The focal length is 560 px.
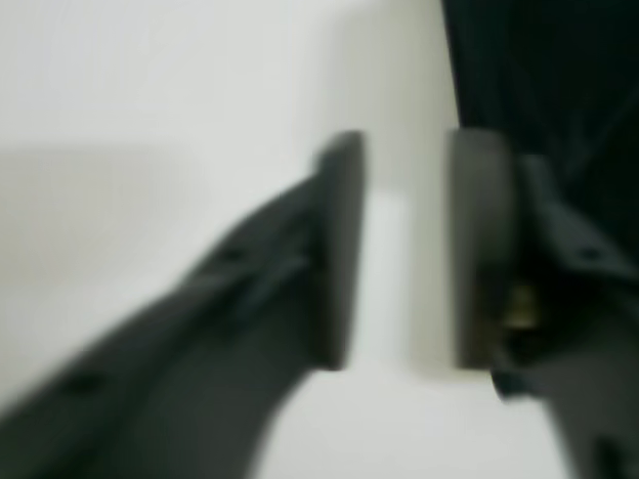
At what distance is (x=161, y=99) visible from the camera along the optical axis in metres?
0.19

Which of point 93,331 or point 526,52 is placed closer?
point 526,52

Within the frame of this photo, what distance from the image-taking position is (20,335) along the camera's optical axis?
0.23m

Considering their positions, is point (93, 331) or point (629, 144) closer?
point (629, 144)

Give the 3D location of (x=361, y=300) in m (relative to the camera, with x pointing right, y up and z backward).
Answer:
(0.016, -0.021, -0.197)

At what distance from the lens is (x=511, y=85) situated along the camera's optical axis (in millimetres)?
165

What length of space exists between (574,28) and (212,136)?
12.0 centimetres

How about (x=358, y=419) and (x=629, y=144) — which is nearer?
(x=629, y=144)

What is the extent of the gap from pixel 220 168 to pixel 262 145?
1.6cm

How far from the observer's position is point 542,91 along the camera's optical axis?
164mm

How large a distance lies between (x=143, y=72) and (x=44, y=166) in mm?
48

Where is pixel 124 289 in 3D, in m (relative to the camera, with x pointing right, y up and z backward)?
(-0.066, -0.017, -0.211)

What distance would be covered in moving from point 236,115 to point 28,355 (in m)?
0.12

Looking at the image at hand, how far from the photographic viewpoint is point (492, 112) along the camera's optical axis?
16.7 cm

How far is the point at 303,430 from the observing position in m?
0.22

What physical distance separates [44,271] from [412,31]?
151mm

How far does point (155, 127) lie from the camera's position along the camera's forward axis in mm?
190

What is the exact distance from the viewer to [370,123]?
0.579 ft

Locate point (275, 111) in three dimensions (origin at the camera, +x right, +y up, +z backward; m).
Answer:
(-0.013, 0.041, -0.181)

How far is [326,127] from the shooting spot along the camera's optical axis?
7.06 inches
